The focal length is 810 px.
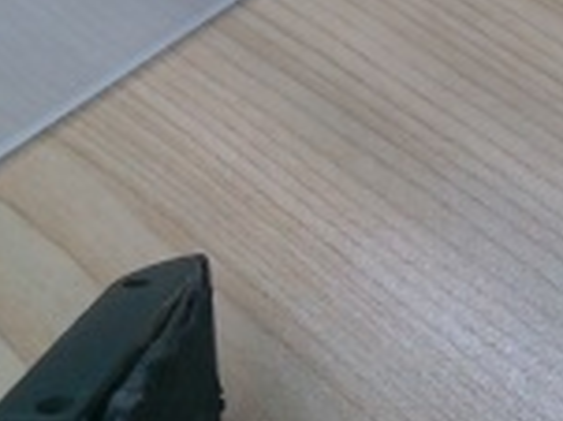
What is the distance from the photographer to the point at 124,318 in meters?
0.080

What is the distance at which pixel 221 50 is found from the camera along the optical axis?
0.465 ft

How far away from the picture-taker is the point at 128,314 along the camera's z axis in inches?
3.18

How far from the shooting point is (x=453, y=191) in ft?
0.394

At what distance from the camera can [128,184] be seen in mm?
129

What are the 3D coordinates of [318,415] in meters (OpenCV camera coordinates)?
(0.005, 0.027, 0.105)

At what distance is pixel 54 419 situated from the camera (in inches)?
2.51

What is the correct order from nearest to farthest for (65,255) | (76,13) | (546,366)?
(546,366), (65,255), (76,13)

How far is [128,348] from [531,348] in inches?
2.21

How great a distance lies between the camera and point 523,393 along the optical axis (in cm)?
10.2

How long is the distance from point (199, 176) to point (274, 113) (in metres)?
0.016

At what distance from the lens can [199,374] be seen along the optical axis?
85 millimetres

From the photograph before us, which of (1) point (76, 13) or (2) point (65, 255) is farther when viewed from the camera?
(1) point (76, 13)

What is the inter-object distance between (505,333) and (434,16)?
2.38 inches

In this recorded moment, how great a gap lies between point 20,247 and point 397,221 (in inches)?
2.17

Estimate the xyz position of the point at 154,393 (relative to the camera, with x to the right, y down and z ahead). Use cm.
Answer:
(-1.1, 1.6, 7.3)

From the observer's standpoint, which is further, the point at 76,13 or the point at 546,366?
the point at 76,13

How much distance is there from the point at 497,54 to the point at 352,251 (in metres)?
0.044

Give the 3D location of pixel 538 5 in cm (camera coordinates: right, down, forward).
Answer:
(4.5, -3.6, 13.8)

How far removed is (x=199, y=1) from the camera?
14.8cm

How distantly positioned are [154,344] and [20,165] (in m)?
0.066

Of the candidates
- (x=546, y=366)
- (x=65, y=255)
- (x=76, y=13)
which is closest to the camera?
(x=546, y=366)

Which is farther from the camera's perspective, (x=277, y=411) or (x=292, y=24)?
(x=292, y=24)
